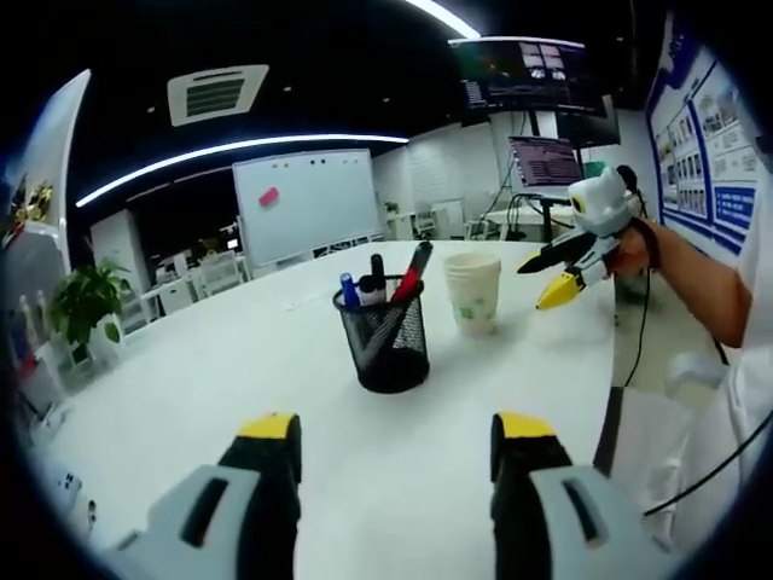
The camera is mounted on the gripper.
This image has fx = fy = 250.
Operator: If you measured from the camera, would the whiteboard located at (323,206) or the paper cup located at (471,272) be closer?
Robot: The paper cup
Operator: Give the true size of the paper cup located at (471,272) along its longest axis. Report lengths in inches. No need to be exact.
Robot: Around 4 in
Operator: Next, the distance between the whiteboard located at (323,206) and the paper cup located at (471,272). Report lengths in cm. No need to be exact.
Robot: Around 133 cm
